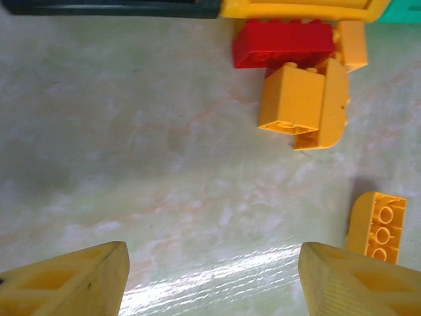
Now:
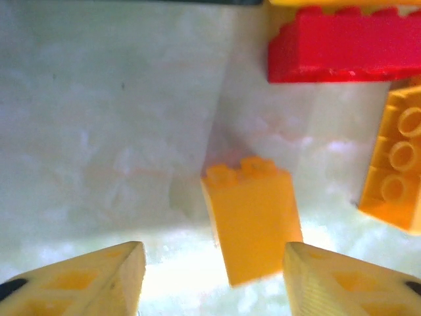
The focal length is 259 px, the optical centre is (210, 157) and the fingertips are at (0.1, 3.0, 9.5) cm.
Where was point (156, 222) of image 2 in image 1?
[160, 159]
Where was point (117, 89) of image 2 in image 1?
[131, 73]
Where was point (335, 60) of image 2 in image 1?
[270, 47]
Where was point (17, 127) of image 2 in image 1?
[66, 97]
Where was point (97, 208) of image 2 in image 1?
[120, 150]
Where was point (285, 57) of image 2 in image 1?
[241, 48]
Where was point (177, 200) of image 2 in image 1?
[174, 144]
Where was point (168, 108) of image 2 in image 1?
[165, 84]
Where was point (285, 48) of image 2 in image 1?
[240, 43]
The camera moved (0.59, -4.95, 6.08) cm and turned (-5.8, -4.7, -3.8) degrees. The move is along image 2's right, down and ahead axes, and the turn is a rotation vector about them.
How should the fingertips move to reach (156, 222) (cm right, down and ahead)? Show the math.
Match in image 1: (160, 159)
Lens distortion: small
Corrected for the turn = (160, 159) rotated by (5.8, 4.7, 3.8) degrees = (182, 130)
Shift in y = 130 - 222 = -92 px
Pixels from centre = 130 - 157 = -27 px
Depth = (focal length * move down - pixels from centre * move ahead) / shift = (259 * (-4.95) - (-27) * 6.08) / (-92) = (-1282.05 - (-164.16)) / (-92) = -1117.89 / (-92) = 12.2 cm
Right of the camera = (x - centre x) * depth / focal length = (156 - 210) * 12.2 / 259 = -2.5 cm
Down from the camera = (y - centre y) * depth / focal length = (222 - 157) * 12.2 / 259 = 3.1 cm
Offset = (right, down, depth) - fingertips = (-2.5, 3.1, 12.2) - (0.1, 3.0, 9.5) = (-2.6, 0.1, 2.7) cm
Between the fingers? no
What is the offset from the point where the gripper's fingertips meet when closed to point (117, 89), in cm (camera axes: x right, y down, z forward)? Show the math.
Match in image 1: (131, 73)
Lens distortion: small
Corrected for the turn = (131, 73) rotated by (5.8, 4.7, 3.8) degrees = (158, 41)
Shift in y = 41 - 89 = -48 px
Pixels from centre = 41 - 157 = -116 px
Depth = (focal length * move down - pixels from centre * move ahead) / shift = (259 * (-4.95) - (-116) * 6.08) / (-48) = (-1282.05 - (-705.28)) / (-48) = -576.77 / (-48) = 12.0 cm
Right of the camera = (x - centre x) * depth / focal length = (117 - 210) * 12.0 / 259 = -4.3 cm
Down from the camera = (y - centre y) * depth / focal length = (89 - 157) * 12.0 / 259 = -3.2 cm
Offset = (right, down, depth) - fingertips = (-4.3, -3.2, 12.0) - (0.1, 3.0, 9.5) = (-4.4, -6.2, 2.5) cm
Between the fingers? no
